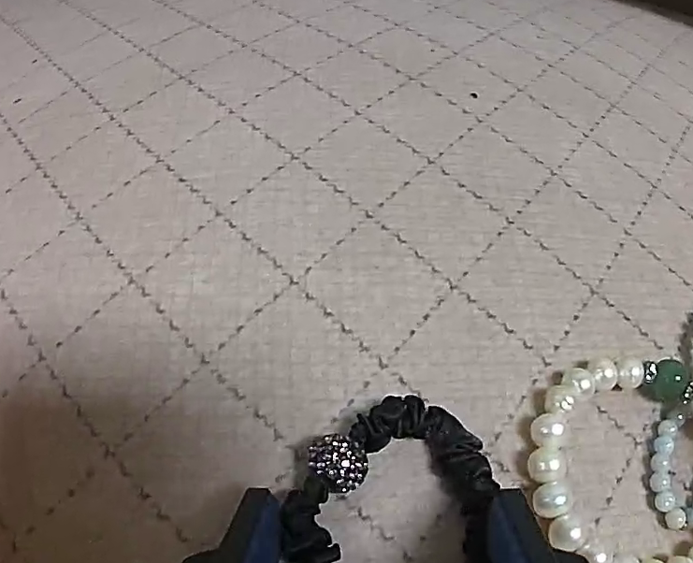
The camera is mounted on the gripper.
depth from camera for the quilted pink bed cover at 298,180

Roughly 18.6 cm from the viewpoint.

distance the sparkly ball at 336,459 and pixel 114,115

My estimate is 16.0 cm.

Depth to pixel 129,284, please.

Pixel 129,284 sits about 15.7 cm away.

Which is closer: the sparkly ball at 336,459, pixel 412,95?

Should be the sparkly ball at 336,459.

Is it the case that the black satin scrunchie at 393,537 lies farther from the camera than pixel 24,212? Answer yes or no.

no

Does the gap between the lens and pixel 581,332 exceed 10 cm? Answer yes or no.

yes

